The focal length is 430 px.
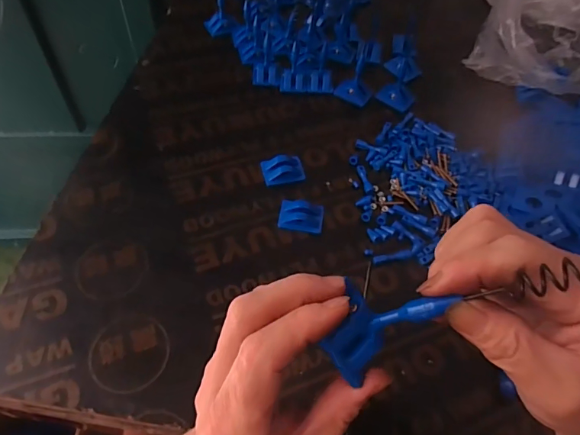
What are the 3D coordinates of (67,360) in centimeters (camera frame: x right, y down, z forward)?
(-17.8, 11.4, 35.2)

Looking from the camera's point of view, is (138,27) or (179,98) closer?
(179,98)

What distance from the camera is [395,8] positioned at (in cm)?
75.1

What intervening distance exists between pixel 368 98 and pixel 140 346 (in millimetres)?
392

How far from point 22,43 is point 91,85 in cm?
13.2

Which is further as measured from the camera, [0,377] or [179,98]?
[179,98]

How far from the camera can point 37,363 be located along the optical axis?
34.9cm

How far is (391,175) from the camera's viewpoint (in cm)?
48.6

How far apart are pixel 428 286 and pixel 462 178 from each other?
0.34 meters

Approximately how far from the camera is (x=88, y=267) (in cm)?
39.7

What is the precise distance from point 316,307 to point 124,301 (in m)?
0.25

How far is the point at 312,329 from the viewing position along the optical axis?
18.3 cm

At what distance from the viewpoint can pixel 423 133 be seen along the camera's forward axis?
524 mm

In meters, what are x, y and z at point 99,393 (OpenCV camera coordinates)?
(-0.148, 0.137, 0.342)

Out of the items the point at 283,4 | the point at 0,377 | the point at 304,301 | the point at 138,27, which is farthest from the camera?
the point at 138,27

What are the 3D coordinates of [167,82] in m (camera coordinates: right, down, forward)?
(-0.154, -0.170, 0.553)

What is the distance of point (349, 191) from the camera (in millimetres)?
472

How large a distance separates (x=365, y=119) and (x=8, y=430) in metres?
0.90

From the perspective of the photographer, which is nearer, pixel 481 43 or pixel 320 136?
pixel 320 136

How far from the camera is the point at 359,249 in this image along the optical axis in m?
0.43

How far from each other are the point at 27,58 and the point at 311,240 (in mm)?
728

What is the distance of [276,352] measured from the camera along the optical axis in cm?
17.9

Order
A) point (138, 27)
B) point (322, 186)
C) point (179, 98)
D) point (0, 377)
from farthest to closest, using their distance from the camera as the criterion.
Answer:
point (138, 27) > point (179, 98) > point (322, 186) > point (0, 377)
